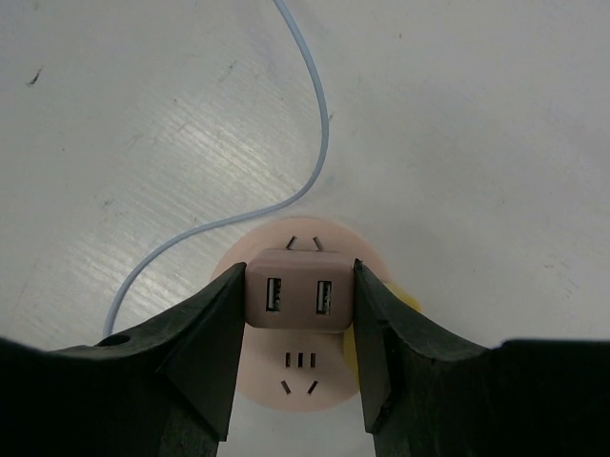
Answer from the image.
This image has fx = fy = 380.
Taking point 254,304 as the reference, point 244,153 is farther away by 8 centimetres.
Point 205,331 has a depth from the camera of 9 centimetres.
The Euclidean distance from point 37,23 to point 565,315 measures 36 centimetres.
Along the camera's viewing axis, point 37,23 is 21 centimetres out.
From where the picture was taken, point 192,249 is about 21 centimetres away.
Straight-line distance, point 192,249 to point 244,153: 6 centimetres.
